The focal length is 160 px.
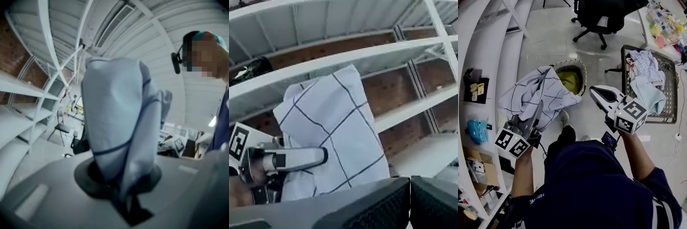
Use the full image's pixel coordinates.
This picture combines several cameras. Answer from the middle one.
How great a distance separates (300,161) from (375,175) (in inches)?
4.37

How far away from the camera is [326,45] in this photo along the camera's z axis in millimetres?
1437

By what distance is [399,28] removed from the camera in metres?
1.479

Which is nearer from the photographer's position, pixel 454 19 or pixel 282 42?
pixel 282 42

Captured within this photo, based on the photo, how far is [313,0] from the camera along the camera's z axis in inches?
32.77

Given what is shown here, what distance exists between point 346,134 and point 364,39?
58.63 inches

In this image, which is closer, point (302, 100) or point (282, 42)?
point (302, 100)

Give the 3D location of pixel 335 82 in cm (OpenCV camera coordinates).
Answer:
(-1.2, -4.2, 21.4)

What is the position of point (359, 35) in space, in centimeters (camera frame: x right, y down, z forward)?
(11.1, -76.4, 144.8)

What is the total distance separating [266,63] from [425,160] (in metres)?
1.173

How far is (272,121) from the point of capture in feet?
4.528

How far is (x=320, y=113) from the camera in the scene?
0.752 ft

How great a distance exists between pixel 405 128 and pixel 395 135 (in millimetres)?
130

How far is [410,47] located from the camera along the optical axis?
88.8 cm

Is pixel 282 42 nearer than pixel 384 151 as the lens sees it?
Yes

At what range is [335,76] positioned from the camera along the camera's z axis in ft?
0.704

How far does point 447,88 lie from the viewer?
3.420 feet
